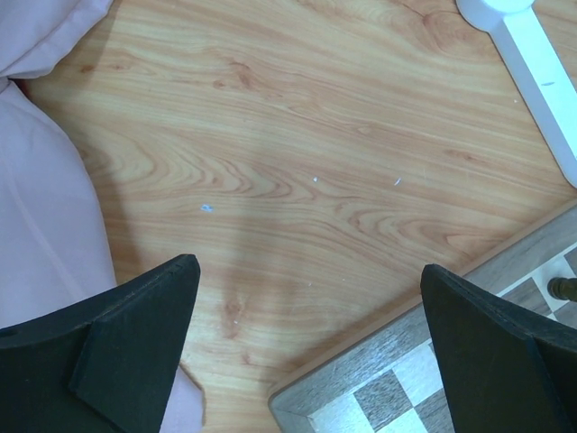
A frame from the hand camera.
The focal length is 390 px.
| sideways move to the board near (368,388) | right 0.040 m |
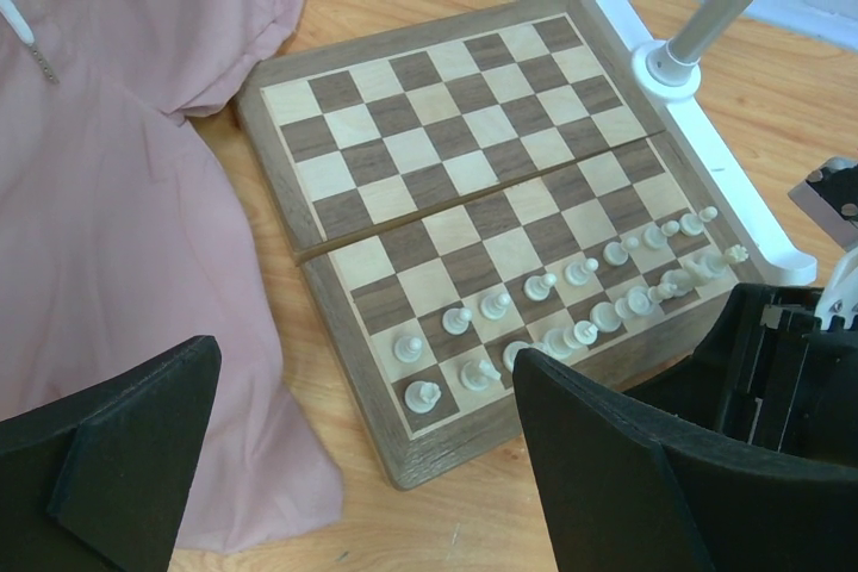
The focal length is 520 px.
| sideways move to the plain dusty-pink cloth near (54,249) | left 0.142 m |
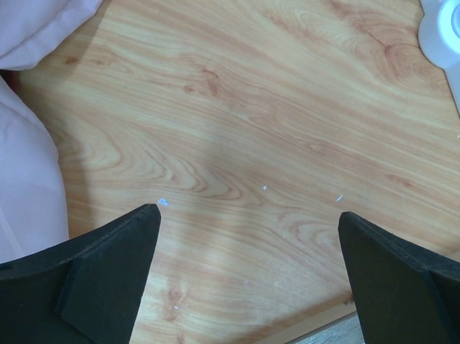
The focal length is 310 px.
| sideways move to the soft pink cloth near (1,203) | left 0.157 m |
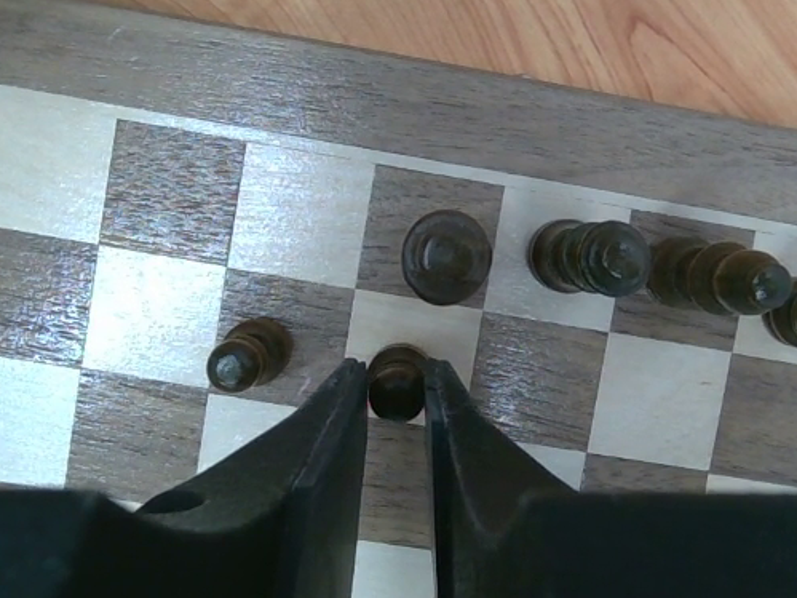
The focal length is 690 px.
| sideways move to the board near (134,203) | left 0.062 m |
